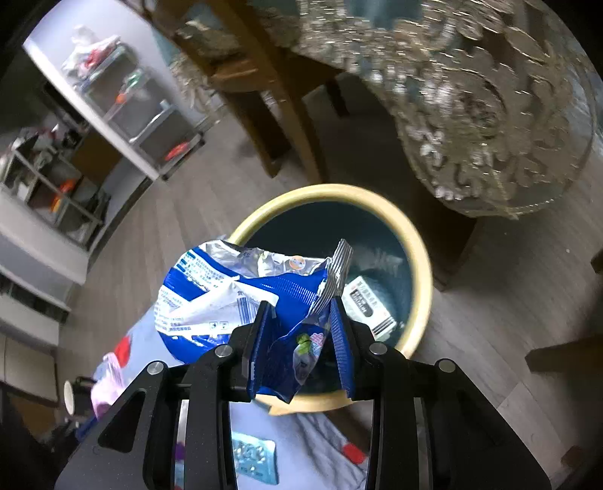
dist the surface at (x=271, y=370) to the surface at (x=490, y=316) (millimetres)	455
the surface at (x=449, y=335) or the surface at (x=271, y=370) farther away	surface at (x=449, y=335)
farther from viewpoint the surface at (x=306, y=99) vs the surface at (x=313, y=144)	surface at (x=306, y=99)
